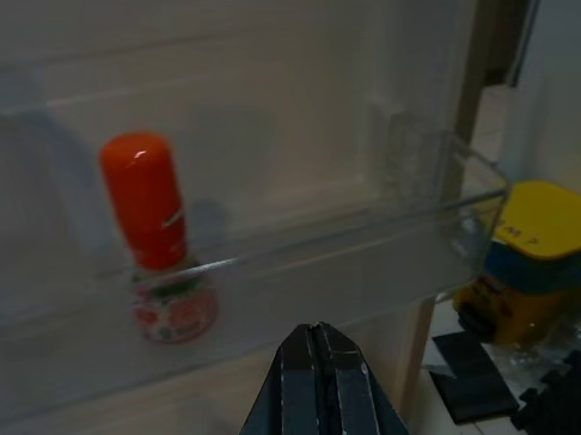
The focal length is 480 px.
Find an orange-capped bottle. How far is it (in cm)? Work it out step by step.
Location: (176, 306)
Opposite edges: (126, 133), (185, 339)
Span in pixels = sqrt((185 - 126)^2 + (339 - 133)^2) = 214 px
Actual span ≈ 9.2 cm
Depth = focal length * actual span / span in pixels = 480 * 9.2 / 214 = 20.6 cm
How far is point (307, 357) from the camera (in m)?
0.090
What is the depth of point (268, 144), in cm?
28.7
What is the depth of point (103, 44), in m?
0.225
